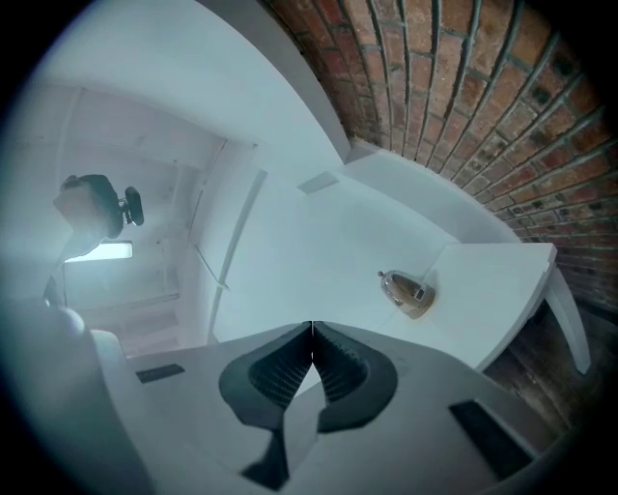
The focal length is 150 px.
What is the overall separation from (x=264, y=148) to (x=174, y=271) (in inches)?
109.60

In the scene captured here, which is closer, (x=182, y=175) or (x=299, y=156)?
(x=299, y=156)

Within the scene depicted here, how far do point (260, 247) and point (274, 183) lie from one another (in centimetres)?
54.4

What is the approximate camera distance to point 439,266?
53.4cm

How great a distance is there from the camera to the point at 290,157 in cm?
81.8

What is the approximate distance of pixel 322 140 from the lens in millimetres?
510

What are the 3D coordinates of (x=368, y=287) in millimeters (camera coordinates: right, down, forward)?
(341, 212, 780)

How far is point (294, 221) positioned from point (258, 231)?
0.383 metres

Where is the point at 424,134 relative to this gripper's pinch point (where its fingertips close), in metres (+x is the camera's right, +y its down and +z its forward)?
(0.380, -0.425, 0.210)

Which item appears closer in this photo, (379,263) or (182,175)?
(379,263)

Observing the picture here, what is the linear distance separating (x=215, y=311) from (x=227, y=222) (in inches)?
48.54

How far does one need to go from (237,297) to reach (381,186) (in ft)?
5.161

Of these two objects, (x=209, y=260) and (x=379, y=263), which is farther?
(x=209, y=260)

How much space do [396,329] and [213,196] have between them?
2017mm

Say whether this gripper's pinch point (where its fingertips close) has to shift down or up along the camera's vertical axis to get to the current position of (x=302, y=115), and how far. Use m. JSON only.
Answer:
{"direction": "up", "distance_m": 0.503}

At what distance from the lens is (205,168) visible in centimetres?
147.6

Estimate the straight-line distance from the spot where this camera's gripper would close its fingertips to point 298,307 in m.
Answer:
0.987

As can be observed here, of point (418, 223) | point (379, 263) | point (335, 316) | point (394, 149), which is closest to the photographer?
point (394, 149)

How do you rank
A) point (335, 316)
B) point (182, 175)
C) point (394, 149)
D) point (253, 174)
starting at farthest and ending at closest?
point (182, 175) → point (253, 174) → point (335, 316) → point (394, 149)

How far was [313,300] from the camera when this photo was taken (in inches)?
37.75

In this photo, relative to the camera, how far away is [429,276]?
1.938 feet

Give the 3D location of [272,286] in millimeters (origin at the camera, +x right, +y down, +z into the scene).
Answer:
(-289, 293, 1134)

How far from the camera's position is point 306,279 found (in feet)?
3.205

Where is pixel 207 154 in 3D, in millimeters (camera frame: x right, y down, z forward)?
(-1250, -1187, 1376)

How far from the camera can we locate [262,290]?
1200 millimetres

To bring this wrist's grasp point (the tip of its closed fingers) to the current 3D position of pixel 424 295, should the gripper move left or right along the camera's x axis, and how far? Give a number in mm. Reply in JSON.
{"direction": "right", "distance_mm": 435}

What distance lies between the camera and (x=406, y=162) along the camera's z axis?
513mm
